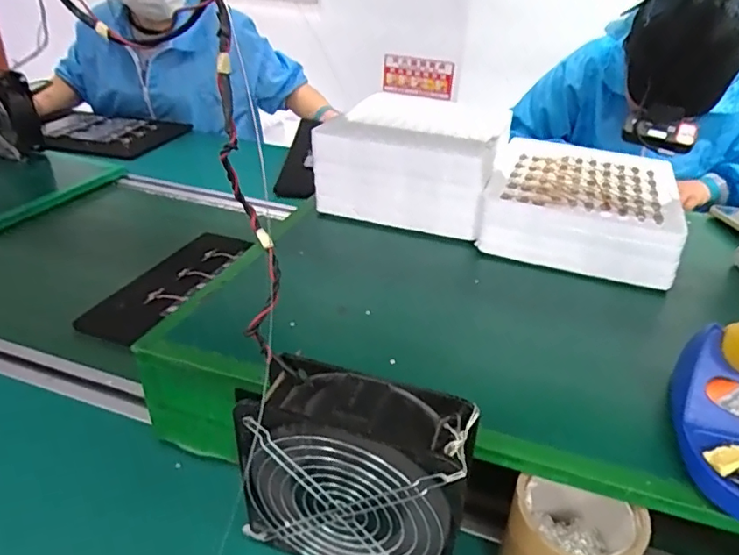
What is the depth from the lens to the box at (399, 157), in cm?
72.7
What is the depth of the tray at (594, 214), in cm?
65.6
